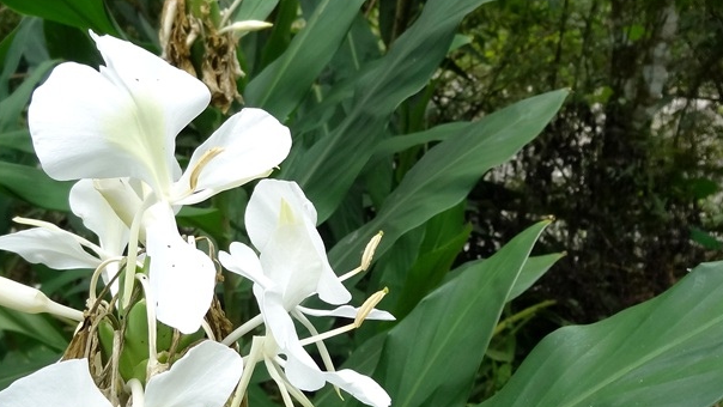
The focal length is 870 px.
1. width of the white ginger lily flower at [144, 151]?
Probably around 83 mm.
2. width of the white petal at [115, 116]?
Probably around 57 mm.
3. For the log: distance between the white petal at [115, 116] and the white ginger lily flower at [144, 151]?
I'd say 16 mm.
